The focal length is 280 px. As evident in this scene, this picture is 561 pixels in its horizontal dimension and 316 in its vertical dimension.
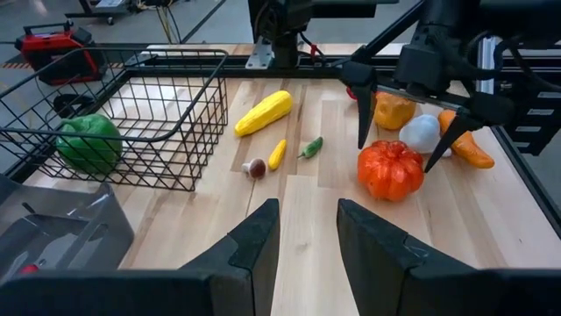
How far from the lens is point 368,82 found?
34.4 cm

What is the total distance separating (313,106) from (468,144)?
0.26 m

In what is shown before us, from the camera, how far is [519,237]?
32.0 centimetres

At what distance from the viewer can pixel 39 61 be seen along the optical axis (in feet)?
7.64

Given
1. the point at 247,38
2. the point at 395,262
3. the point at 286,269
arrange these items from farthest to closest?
the point at 247,38 > the point at 286,269 > the point at 395,262

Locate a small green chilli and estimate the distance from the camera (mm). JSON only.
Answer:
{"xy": [311, 146], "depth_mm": 432}

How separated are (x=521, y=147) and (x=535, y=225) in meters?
0.40

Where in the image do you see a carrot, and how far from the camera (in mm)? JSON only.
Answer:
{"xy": [469, 149], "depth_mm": 387}

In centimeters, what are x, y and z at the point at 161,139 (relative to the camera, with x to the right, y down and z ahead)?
(-12.5, -2.2, 29.2)

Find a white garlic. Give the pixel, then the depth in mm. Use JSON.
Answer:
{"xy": [422, 134], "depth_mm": 396}

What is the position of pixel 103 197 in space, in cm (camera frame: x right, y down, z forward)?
(-20.5, 4.3, 32.2)

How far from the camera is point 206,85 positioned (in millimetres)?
370

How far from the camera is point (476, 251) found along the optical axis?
311mm

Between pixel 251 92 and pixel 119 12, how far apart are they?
388.8cm

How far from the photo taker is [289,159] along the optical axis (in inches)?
17.13

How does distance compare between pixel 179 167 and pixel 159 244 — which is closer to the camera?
pixel 159 244

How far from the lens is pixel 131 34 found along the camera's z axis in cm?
303.7

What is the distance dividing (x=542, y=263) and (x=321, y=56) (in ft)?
1.66

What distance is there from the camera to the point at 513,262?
300mm

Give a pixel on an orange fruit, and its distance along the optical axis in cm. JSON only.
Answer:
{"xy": [394, 109], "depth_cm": 43.8}

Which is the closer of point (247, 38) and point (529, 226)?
point (529, 226)
